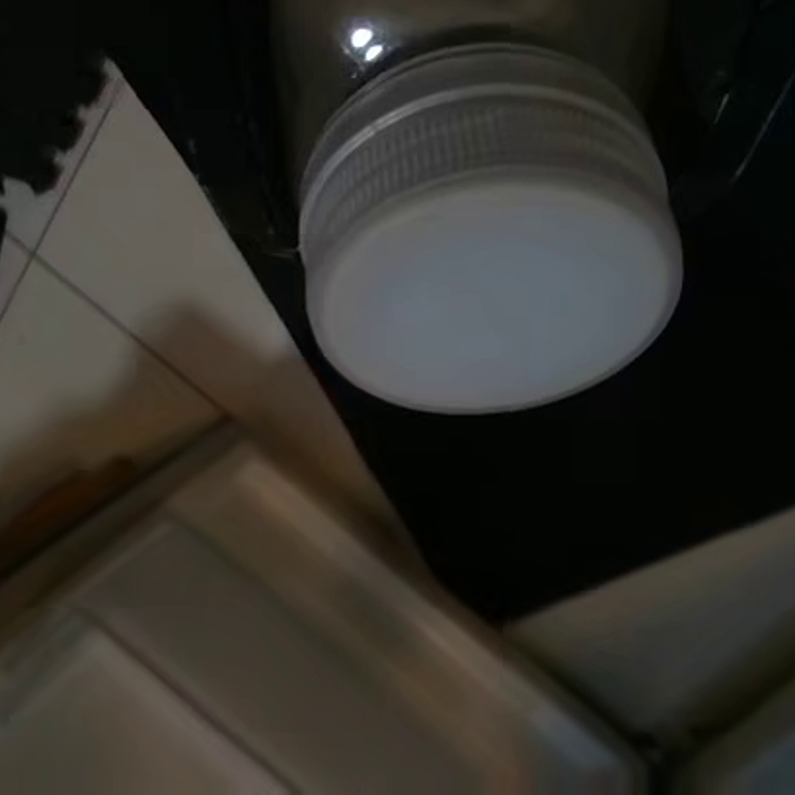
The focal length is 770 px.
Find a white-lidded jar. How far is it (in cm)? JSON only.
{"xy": [492, 244], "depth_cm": 6.2}
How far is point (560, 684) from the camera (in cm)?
73.2
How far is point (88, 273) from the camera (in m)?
0.771
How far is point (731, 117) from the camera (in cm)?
7.4
